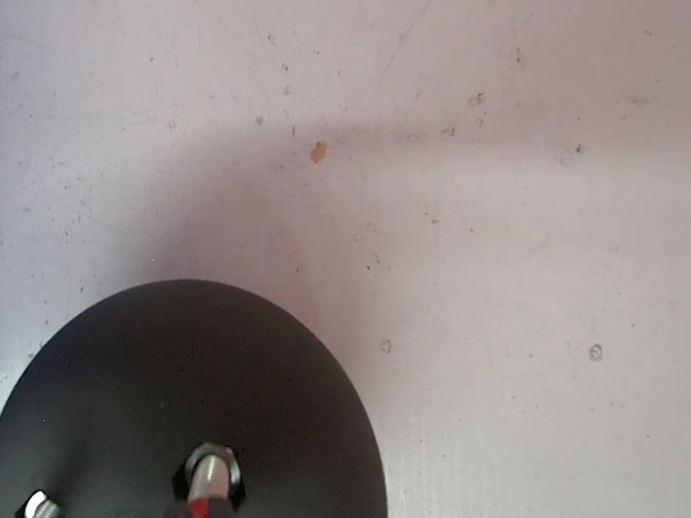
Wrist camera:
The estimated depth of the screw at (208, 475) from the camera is 0.123 metres.
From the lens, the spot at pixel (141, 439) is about 0.125 metres away.
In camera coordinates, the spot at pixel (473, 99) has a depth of 0.239 metres.
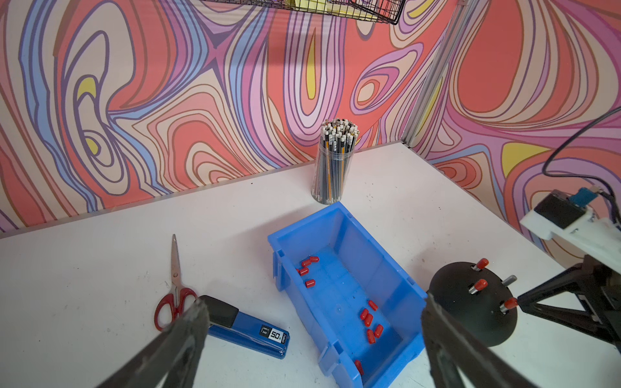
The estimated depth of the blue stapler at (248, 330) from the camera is 0.312 metres.
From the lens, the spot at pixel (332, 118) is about 0.661 metres away.
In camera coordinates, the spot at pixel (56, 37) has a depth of 0.323 metres.
